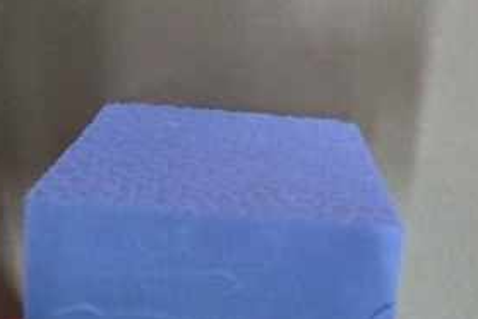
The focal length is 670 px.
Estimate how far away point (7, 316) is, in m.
0.171
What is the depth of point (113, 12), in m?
0.153
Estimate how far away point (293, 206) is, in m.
0.108
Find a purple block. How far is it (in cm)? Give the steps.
Position in the image: (213, 252)
Edge pixels: (26, 292), (394, 292)
Apparent size = 394 - 26 = 368 px
Actual size ~ 5.9 cm
Distance from the camera = focal length * actual size / apparent size = 670 * 5.9 / 368 = 10.7 cm
